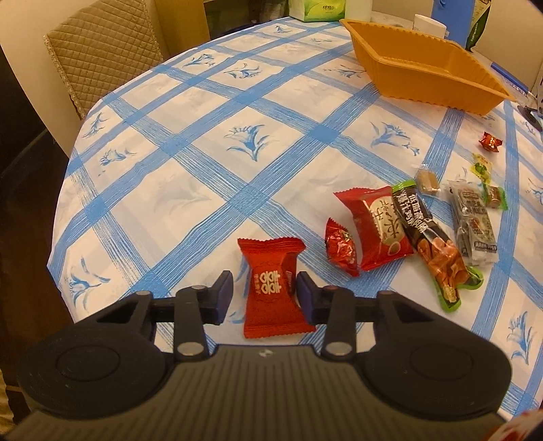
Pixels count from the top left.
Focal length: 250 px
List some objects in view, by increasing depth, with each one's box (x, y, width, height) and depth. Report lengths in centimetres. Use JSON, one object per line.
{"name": "red snack packet", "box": [238, 237, 78, 102], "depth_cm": 14.4}
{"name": "clear plastic snack packet", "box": [449, 180, 49, 86], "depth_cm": 16.2}
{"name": "red snack packet", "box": [334, 186, 79, 85], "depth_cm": 16.2}
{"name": "red snack packet", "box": [325, 218, 34, 58], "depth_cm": 16.7}
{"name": "orange plastic basket", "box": [340, 19, 174, 96], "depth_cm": 23.0}
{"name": "white cup", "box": [345, 0, 28, 22], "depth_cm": 44.1}
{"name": "green tissue pack", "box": [289, 0, 56, 22], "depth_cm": 48.2}

